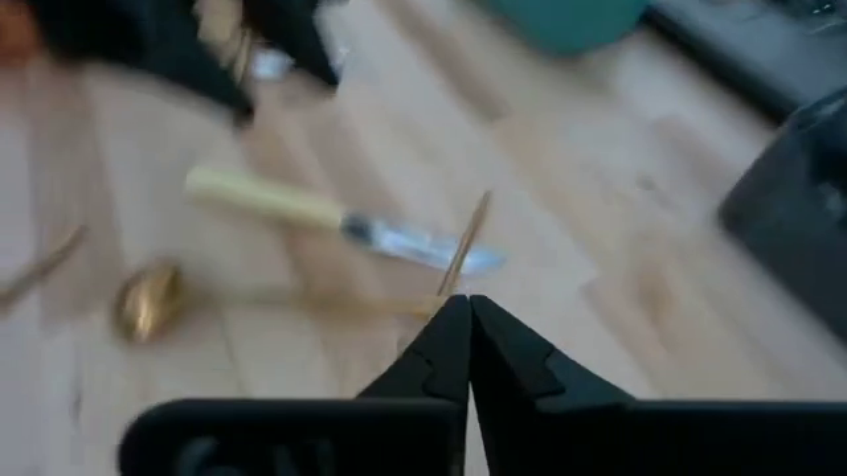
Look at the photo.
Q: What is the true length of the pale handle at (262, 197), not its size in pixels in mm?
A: 116
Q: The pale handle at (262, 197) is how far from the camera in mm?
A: 296
